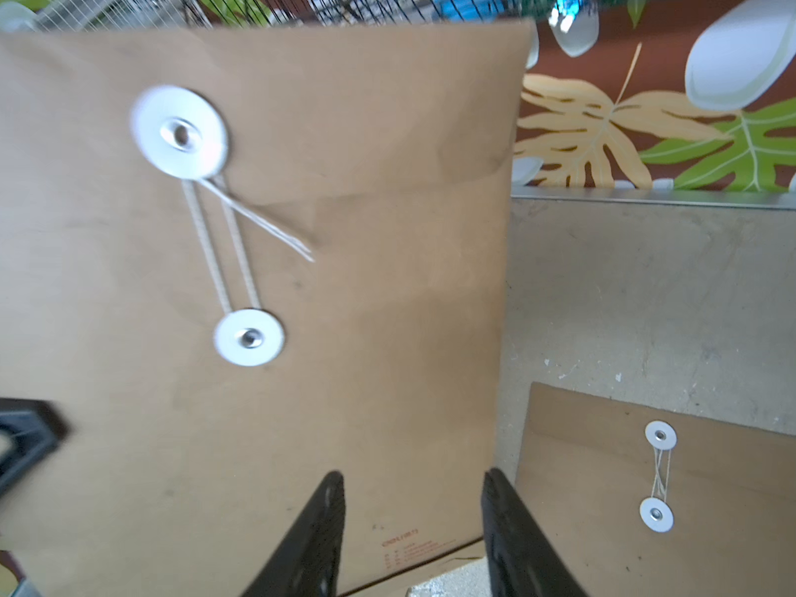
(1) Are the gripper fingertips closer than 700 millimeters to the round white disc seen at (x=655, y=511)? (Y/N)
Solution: Y
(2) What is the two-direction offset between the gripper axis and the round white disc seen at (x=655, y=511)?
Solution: 215 millimeters to the right, 201 millimeters down
